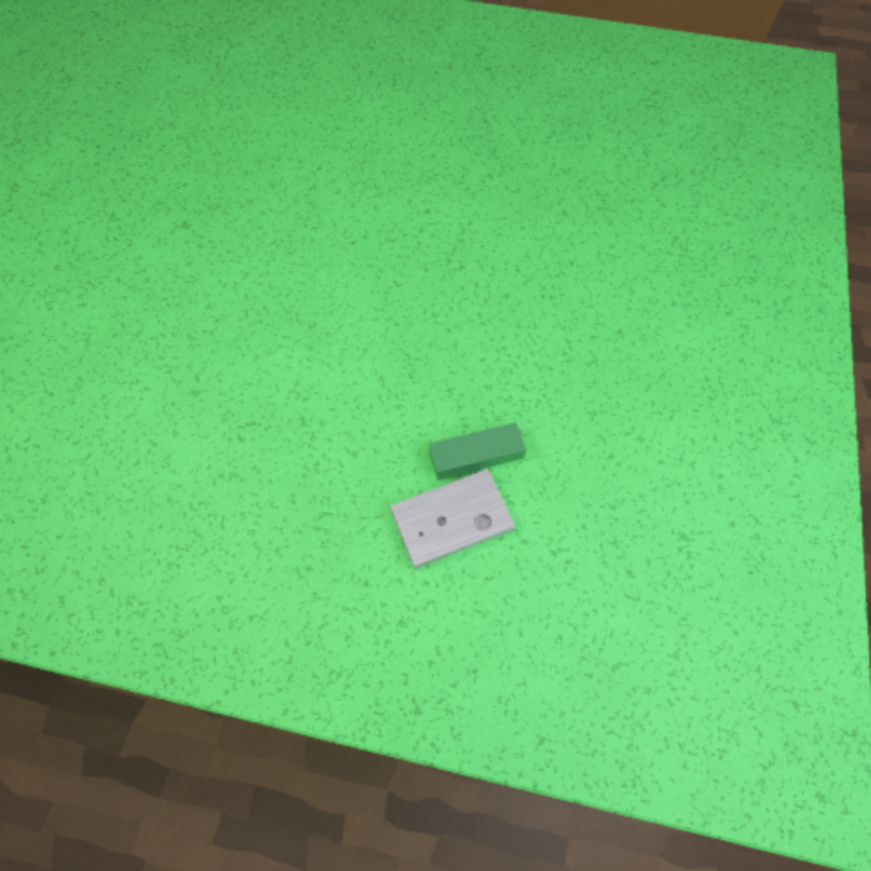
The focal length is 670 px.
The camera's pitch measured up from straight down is 25 deg.
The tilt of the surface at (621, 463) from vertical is 90 deg.
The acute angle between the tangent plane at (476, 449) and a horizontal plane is 0 deg.
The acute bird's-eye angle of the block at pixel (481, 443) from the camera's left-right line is 16 deg.
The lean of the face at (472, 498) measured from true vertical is 90 deg.
